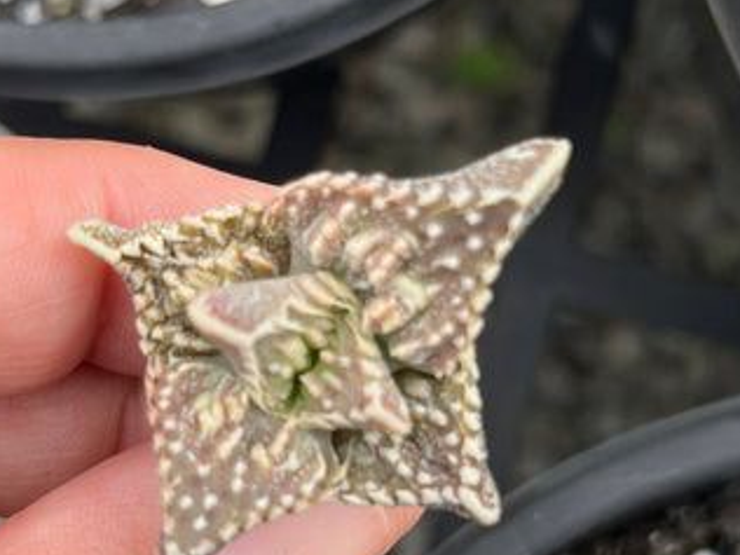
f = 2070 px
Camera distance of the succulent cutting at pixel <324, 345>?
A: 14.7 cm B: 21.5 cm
A: 14.7 cm
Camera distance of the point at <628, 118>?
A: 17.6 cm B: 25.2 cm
B: 25.2 cm
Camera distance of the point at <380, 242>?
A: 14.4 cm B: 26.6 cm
A: 14.4 cm
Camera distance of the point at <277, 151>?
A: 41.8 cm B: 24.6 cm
B: 24.6 cm
